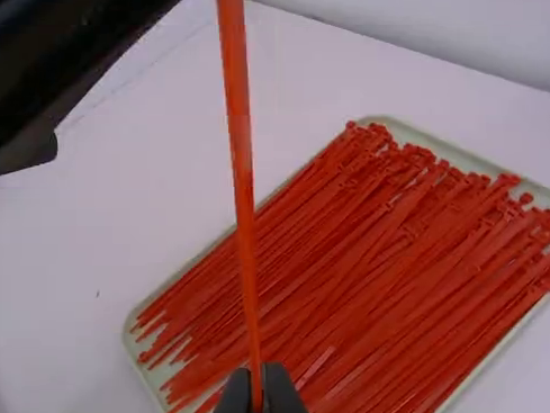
What is the depth value of point (x=268, y=129)? Spell it out. fifty-seven centimetres
Under 30 centimetres from the camera, point (x=45, y=368)? no
In this picture, how far from the camera is point (x=317, y=170)? Spell it out. forty-nine centimetres
Is point (x=418, y=195) or is point (x=243, y=385) the farther one from the camera? point (x=418, y=195)
distance camera point (x=442, y=265)
Spell it out. thirty-eight centimetres
Tell me the distance from the camera to point (x=71, y=314). Spell it out. forty-six centimetres
I want to know how far point (x=317, y=170) is from point (x=45, y=368). Spell it out. thirty-five centimetres
